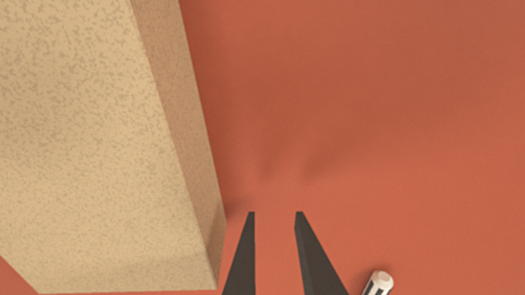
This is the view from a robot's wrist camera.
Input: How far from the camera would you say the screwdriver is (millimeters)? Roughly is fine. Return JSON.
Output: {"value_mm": 185}
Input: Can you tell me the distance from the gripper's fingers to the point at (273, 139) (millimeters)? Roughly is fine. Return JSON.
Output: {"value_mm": 41}
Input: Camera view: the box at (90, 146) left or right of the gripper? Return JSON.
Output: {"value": "left"}
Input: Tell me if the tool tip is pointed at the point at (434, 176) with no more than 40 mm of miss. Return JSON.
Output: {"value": false}
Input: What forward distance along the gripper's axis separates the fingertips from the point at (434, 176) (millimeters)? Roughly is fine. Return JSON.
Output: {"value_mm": 22}
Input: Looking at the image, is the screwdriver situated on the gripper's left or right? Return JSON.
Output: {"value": "right"}
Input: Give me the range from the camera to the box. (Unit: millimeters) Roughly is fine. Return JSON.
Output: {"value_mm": 86}
